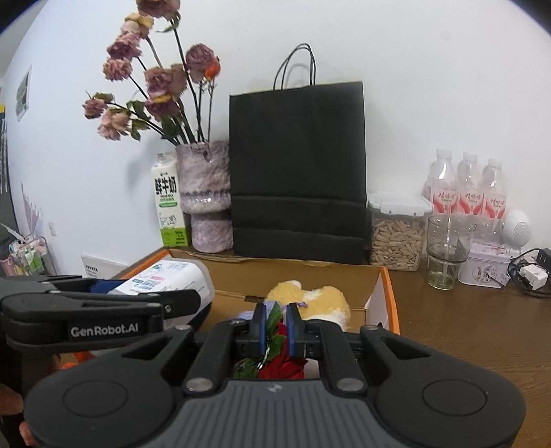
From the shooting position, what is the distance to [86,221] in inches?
35.18

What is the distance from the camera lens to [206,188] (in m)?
0.486

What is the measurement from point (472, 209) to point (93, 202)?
1.211 metres

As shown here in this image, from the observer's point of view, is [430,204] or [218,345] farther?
[430,204]

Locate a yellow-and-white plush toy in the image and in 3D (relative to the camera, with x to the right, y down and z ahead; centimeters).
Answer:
(310,300), at (3.7, 5.6, 27.1)

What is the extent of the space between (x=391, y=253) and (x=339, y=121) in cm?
24.1

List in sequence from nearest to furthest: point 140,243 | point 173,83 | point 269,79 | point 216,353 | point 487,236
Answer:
1. point 216,353
2. point 173,83
3. point 487,236
4. point 269,79
5. point 140,243

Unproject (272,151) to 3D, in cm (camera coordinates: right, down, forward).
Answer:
(-0.6, -17.0, 42.7)

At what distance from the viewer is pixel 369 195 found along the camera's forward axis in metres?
0.453

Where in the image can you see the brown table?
[465,327]

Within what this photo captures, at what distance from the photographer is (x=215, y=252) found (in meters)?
0.554

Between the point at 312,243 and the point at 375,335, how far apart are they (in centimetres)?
37.9

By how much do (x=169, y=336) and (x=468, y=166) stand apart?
0.538 metres

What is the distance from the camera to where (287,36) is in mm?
412

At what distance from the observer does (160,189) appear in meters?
0.552

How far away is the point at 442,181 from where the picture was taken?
39.3 centimetres

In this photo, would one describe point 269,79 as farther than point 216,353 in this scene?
Yes

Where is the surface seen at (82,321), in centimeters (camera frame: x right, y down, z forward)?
(-8.3, 3.1, 8.3)

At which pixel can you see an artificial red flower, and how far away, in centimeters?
(282, 358), 10.9 centimeters

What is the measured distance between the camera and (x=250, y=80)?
47.9cm
